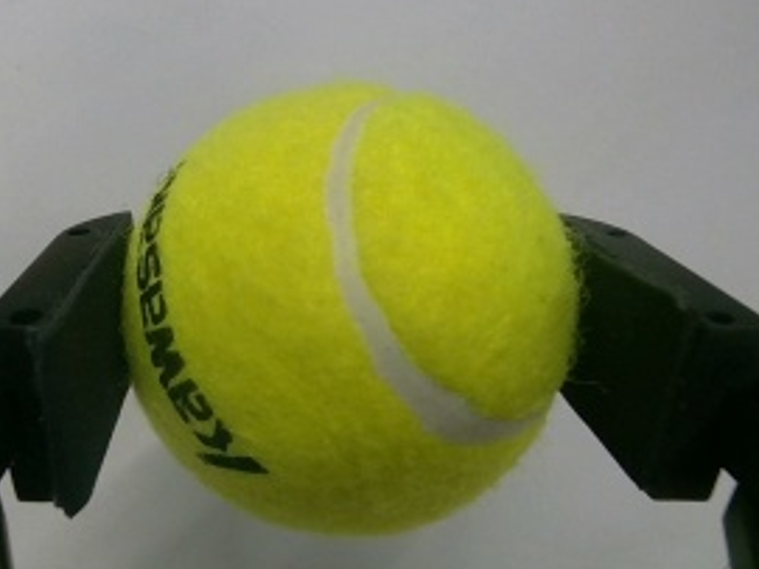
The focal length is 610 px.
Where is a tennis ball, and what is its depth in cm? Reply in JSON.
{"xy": [351, 292], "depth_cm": 5.7}
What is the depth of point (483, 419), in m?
0.063
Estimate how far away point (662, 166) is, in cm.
20.8
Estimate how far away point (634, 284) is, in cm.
8.4
